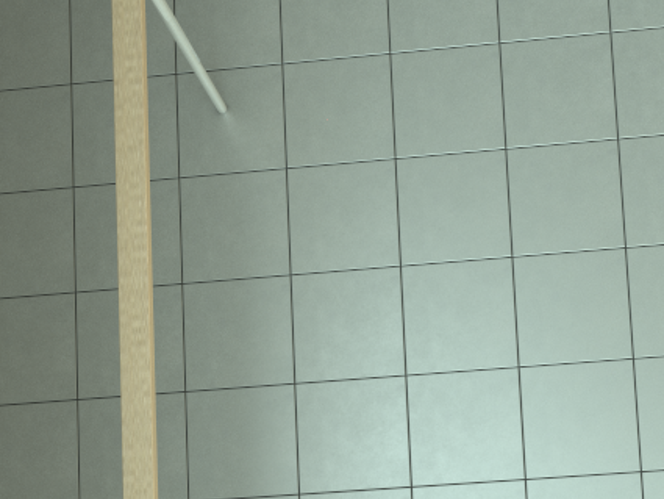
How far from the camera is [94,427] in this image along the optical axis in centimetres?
392

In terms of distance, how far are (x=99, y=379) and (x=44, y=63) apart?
998mm

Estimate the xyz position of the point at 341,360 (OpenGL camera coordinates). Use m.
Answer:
(0.03, -0.32, -3.85)

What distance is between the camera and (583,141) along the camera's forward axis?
3.94 metres

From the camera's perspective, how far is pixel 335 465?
3756 millimetres

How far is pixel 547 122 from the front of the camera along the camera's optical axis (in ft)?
13.0

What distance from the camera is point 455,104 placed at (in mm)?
4041

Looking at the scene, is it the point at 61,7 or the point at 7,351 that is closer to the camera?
the point at 7,351

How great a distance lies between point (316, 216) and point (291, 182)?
0.43 feet

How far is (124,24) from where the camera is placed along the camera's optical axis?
331 centimetres

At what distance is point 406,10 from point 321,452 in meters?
1.34

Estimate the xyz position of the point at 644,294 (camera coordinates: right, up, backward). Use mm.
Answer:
(882, -124, -3759)

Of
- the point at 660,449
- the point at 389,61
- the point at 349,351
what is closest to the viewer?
the point at 660,449

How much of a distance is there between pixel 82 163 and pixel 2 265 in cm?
39

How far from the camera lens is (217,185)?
13.4ft

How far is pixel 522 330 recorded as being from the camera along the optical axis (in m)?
3.79

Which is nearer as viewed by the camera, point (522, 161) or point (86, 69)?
point (522, 161)

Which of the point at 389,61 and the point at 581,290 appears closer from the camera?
the point at 581,290

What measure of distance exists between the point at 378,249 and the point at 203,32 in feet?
2.85

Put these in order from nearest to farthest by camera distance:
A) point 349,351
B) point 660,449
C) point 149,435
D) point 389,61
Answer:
point 149,435 < point 660,449 < point 349,351 < point 389,61

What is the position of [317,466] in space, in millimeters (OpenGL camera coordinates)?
(-43, -612, -3762)

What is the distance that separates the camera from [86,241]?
162 inches

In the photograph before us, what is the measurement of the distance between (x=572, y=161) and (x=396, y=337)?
2.35ft
